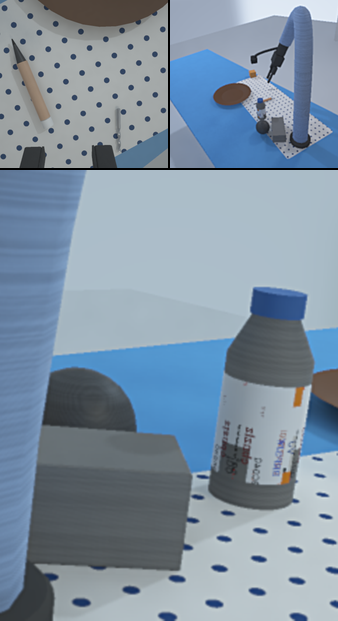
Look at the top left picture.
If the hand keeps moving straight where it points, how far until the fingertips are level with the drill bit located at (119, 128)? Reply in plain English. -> The forward offset of the drill bit located at (119, 128) from the gripper's fingertips along the gripper's axis is 93 mm.
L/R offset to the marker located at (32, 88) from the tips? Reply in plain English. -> Measured sideways from the fingers, the position of the marker located at (32, 88) is 47 mm to the left.
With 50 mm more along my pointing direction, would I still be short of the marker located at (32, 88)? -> yes
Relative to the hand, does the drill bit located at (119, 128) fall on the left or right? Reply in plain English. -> Relative to the end effector, the drill bit located at (119, 128) falls on the right.
